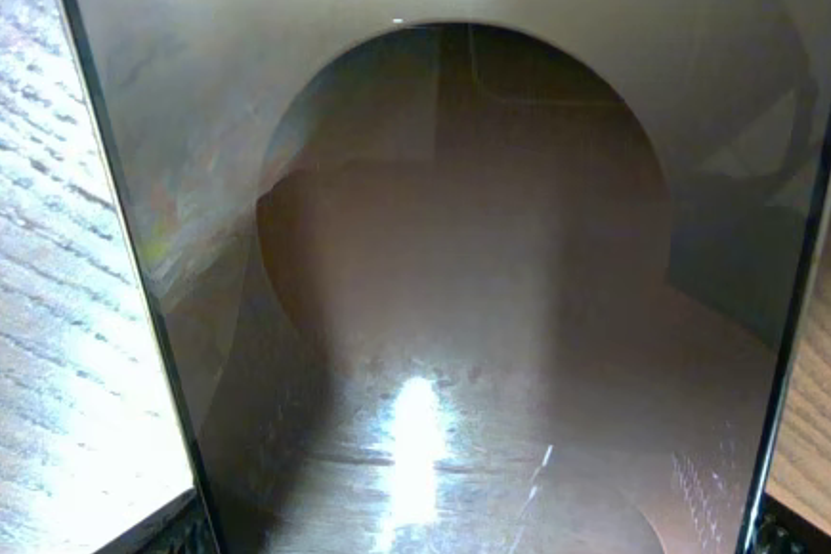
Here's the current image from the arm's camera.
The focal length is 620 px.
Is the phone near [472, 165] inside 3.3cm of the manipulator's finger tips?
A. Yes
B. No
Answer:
B. No
